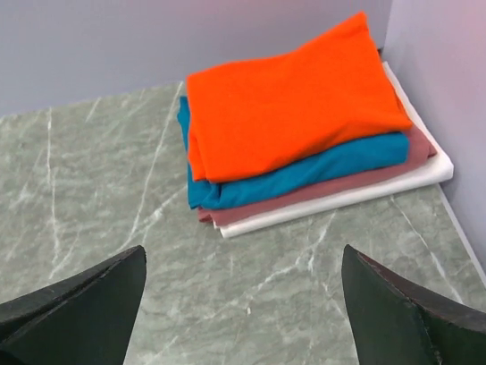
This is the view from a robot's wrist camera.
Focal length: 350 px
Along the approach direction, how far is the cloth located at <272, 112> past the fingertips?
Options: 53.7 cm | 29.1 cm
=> 29.1 cm
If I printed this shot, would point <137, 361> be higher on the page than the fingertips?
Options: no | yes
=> no
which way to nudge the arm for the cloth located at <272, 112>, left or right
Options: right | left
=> right
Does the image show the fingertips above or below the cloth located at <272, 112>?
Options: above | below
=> below
